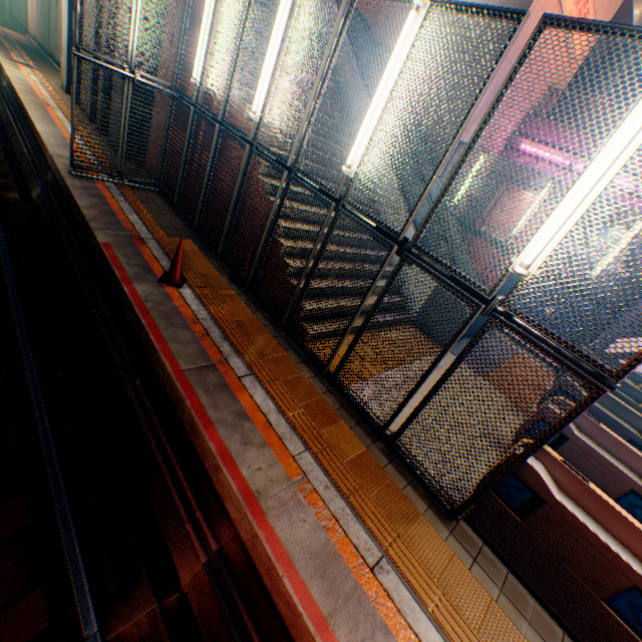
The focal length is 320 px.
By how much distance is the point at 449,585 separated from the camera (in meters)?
3.42

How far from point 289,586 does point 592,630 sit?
328cm

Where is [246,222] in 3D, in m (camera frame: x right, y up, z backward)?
(-1.49, 1.97, -6.39)

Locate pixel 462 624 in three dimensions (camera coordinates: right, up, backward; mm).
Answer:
(1395, -2982, -3154)

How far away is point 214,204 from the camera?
7664 millimetres

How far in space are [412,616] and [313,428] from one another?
213 cm

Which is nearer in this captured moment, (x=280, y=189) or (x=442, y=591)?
(x=442, y=591)

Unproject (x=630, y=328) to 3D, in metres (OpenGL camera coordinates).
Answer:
(11.56, -0.28, -11.99)

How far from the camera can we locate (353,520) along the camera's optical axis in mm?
3572

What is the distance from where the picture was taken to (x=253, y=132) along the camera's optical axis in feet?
19.7

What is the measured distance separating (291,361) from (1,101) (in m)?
17.4

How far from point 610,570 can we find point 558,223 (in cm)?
347

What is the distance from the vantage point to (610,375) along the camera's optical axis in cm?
287

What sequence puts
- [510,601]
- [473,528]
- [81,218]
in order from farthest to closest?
[81,218] > [473,528] > [510,601]

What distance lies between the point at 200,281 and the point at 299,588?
16.7 ft

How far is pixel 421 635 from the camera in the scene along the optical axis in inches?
116

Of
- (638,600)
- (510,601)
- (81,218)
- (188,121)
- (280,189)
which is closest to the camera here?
(638,600)

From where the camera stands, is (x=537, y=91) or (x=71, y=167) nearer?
(x=71, y=167)

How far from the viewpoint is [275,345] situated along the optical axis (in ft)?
18.2

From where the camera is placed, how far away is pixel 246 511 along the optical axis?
10.5 feet

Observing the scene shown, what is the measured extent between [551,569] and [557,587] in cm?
19

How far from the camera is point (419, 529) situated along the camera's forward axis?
381 cm

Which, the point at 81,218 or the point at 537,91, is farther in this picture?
the point at 537,91
